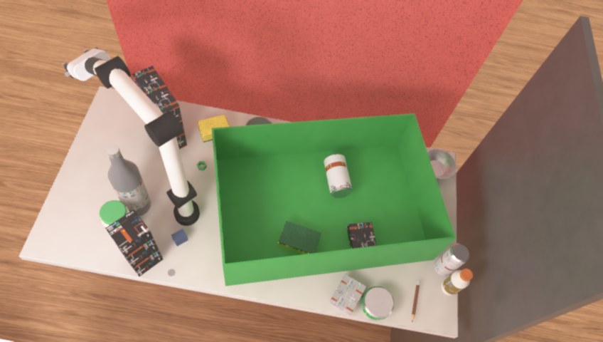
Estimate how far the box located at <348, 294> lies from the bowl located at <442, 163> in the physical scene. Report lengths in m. 0.56 m.
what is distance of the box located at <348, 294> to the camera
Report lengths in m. 1.28 m.
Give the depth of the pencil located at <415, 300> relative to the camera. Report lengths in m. 1.31 m.
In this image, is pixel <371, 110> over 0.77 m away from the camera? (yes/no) Yes.
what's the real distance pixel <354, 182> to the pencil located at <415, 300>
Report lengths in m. 0.39 m.
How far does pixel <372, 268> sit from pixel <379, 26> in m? 0.72 m.
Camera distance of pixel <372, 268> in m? 1.35 m.
